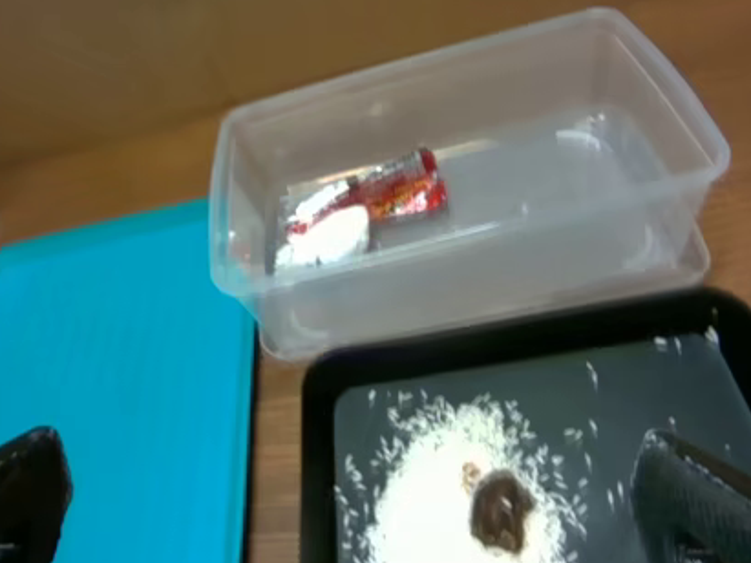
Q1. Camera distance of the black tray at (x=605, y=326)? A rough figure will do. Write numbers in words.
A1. thirty-seven centimetres

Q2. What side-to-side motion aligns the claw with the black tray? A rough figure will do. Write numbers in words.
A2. right by sixteen centimetres

